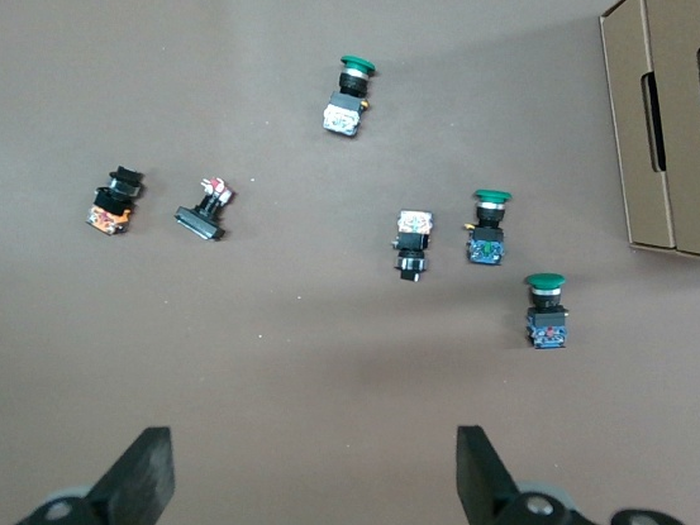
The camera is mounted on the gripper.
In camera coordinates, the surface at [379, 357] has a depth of 57 cm.
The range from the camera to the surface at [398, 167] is 54 cm.
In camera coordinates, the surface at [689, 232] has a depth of 42 cm.
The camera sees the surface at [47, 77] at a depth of 56 cm.
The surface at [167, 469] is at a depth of 15 cm.
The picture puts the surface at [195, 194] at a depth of 57 cm.
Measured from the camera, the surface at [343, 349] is 58 cm away.
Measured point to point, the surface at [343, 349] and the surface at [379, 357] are 4 cm apart.
